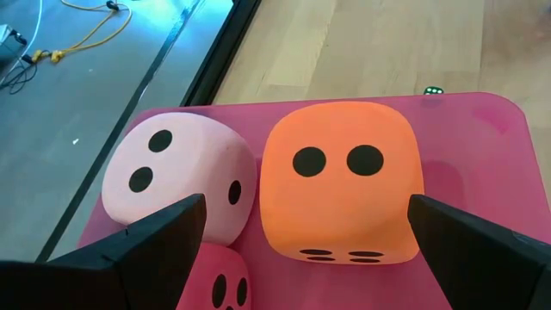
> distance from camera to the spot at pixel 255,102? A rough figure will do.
30 cm
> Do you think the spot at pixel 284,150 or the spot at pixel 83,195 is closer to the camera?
the spot at pixel 284,150
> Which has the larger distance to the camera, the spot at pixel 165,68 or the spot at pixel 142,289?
the spot at pixel 165,68
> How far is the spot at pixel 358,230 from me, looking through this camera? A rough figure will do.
12 cm
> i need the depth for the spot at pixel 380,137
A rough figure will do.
14 cm
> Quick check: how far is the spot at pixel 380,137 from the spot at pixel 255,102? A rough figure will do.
18 cm
